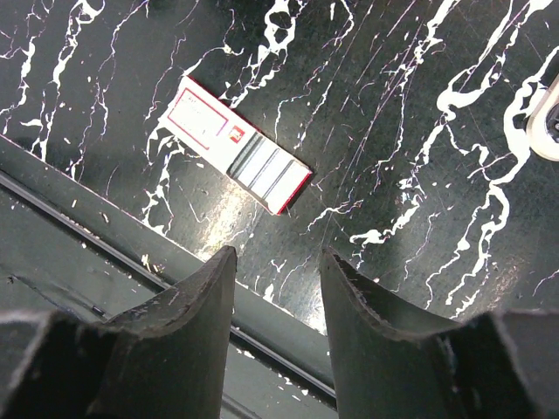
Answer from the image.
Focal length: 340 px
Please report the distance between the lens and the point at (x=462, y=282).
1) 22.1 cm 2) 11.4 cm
1)
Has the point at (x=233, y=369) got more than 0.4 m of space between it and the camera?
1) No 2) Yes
1)
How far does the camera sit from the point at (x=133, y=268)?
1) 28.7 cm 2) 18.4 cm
1)
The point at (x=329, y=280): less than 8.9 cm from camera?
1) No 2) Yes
1)
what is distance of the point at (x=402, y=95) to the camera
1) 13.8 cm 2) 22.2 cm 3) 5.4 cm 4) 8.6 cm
2)
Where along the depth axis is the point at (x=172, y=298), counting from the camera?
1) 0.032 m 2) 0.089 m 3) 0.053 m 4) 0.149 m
2)
